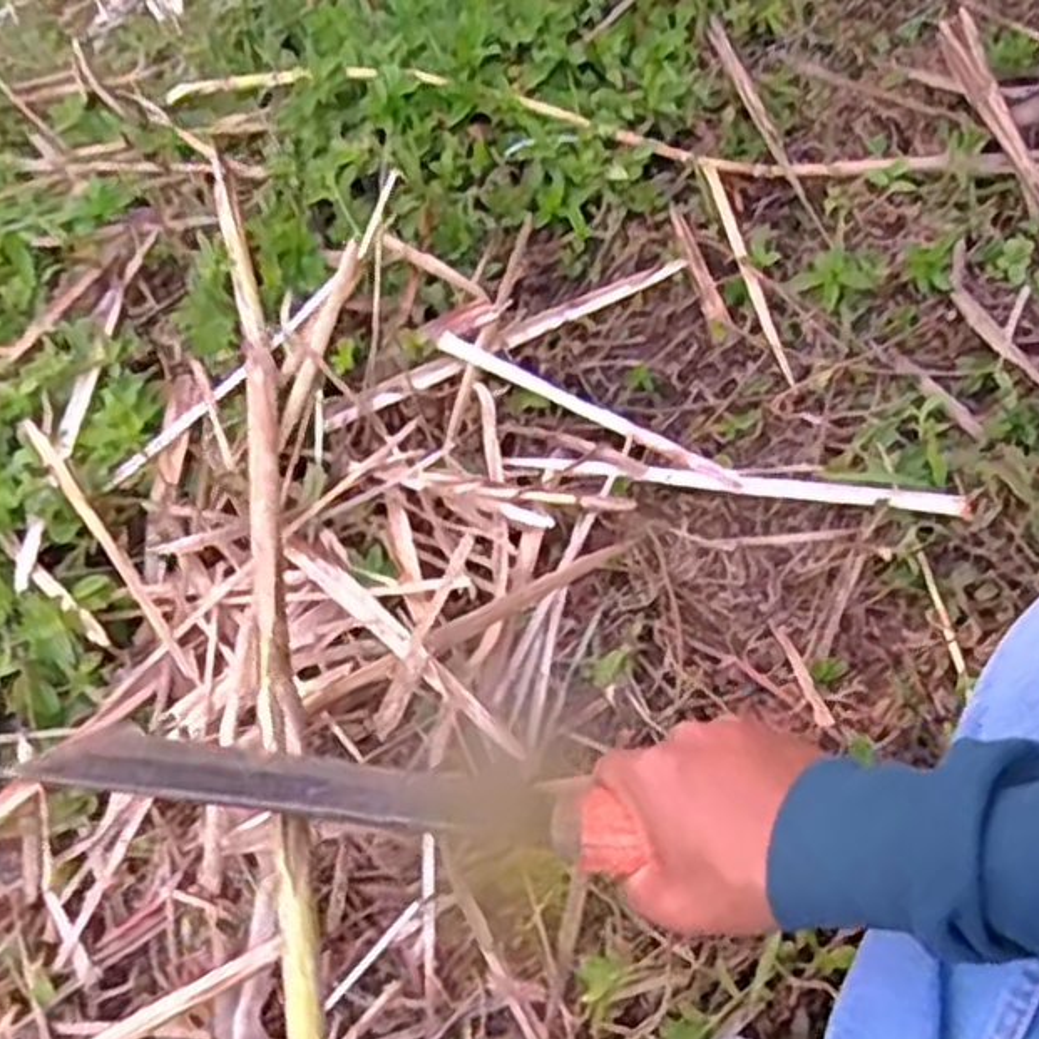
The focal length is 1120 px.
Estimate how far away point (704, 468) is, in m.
0.715
